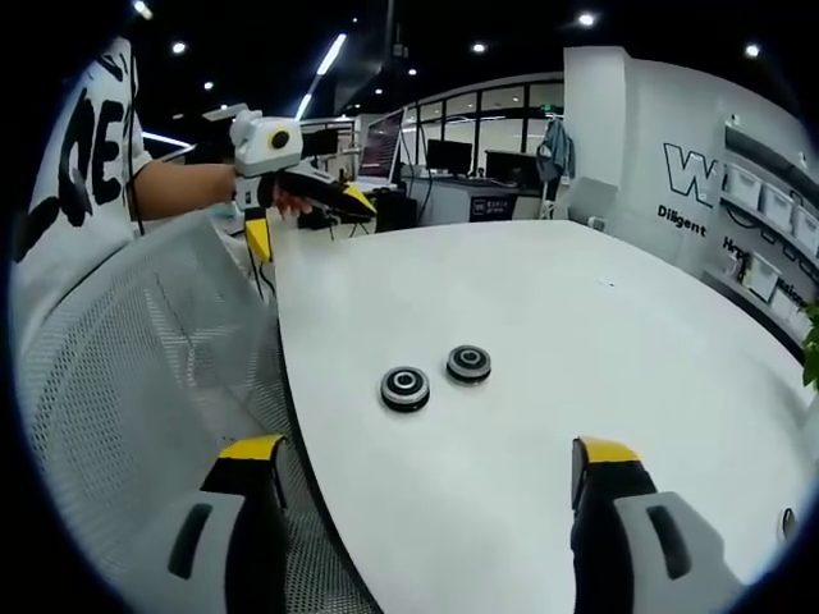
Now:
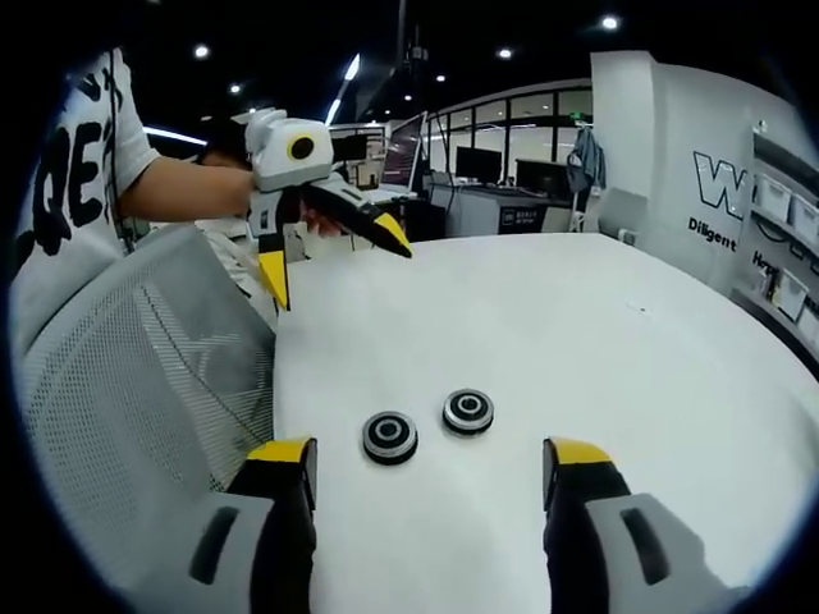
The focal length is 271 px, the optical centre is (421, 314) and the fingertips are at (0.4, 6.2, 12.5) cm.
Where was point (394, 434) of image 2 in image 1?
[410, 383]
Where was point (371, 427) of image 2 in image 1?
[388, 380]
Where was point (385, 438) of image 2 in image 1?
[403, 386]
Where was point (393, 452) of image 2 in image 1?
[410, 399]
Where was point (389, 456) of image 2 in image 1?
[407, 403]
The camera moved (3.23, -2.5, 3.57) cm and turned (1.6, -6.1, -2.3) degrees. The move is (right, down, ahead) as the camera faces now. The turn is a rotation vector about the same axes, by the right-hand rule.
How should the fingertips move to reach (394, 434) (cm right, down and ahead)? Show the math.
Same point in image 1: (410, 383)
Lens distortion: too large to triangulate
Estimated depth: about 19.0 cm
Right of the camera: about -2.0 cm
Down from the camera: about 9.1 cm
Offset = (right, down, depth) - fingertips = (-2.0, 9.1, 19.0) - (0.4, 6.2, 12.5) = (-2.4, 2.9, 6.5) cm
Between the fingers? no
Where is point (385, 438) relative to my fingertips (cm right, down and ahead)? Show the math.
Same point in image 1: (403, 386)
Lens distortion: small
With the camera's turn undone = (403, 386) rotated by (-1.6, 6.1, 2.3) degrees = (429, 394)
Shift in x = 429 - 385 = 44 px
Pixels from centre = 429 - 421 = 8 px
Depth = (focal length * move right - pixels from centre * move ahead) / shift = (271 * 3.23 - 8 * 3.57) / 44 = (875.33 - 28.56) / 44 = 846.77 / 44 = 19.2 cm
Right of the camera: about -2.7 cm
Down from the camera: about 9.5 cm
Offset = (right, down, depth) - fingertips = (-2.7, 9.5, 19.2) - (0.4, 6.2, 12.5) = (-3.1, 3.3, 6.7) cm
Between the fingers? no
